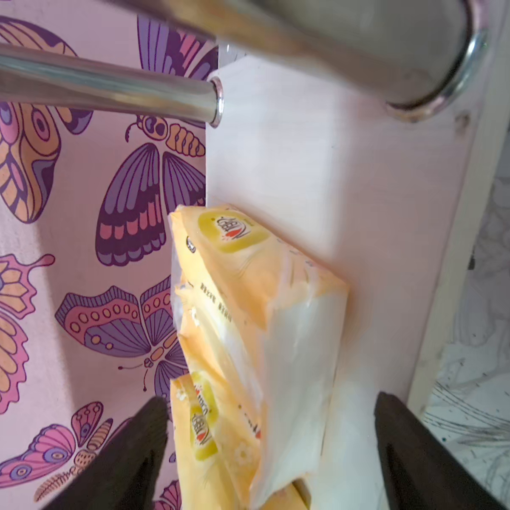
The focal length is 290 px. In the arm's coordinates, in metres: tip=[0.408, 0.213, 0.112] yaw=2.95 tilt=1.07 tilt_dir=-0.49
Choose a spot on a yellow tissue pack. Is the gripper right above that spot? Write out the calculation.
Yellow tissue pack: at (259, 303)
Going straight down, the gripper lands at: (357, 377)
Error right in the picture ≈ -0.010 m
Error up in the picture ≈ 0.033 m
Picture right, in the arm's axes = (cos(yaw), sin(yaw)) = (cos(2.95), sin(2.95)) = (-0.982, 0.190)
Picture up, in the arm's axes = (-sin(yaw), cos(yaw)) = (-0.190, -0.982)
Move = error right × picture right + error up × picture up = -0.010 × (-0.982, 0.190) + 0.033 × (-0.190, -0.982) = (0.004, -0.034) m
New position = tip + move = (0.408, 0.213) + (0.004, -0.034) = (0.412, 0.179) m
Length of the move = √(0.004² + (-0.034)²) = 0.034 m
Lined up (within 0.02 m)? 0.034 ≥ 0.02, so no
